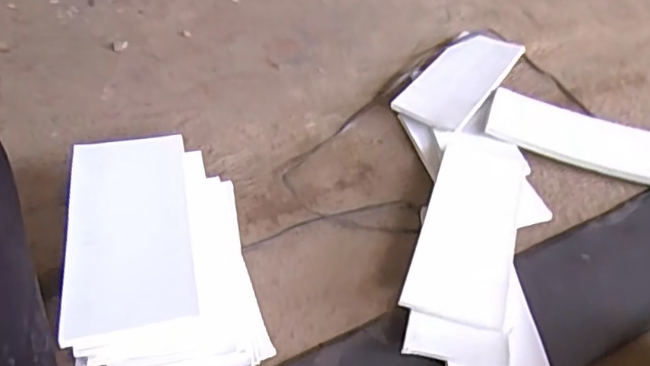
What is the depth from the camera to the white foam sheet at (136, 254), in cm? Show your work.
Edge pixels: (124, 140), (124, 333)
Physical size parallel to the image plane ≈ 23.1 cm
Apparent size = 333 − 140 = 193 px
Focal length ≈ 600 px
Depth = focal length × physical size ÷ apparent size = 600 × 23.1 ÷ 193 = 71.8 cm
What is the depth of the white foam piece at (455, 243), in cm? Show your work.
Edge pixels: (497, 141), (448, 319)
Physical size parallel to the image plane ≈ 24.7 cm
Apparent size = √((497 − 448)² + (319 − 141)²) = 185 px
Depth = focal length × physical size ÷ apparent size = 600 × 24.7 ÷ 185 = 80.1 cm
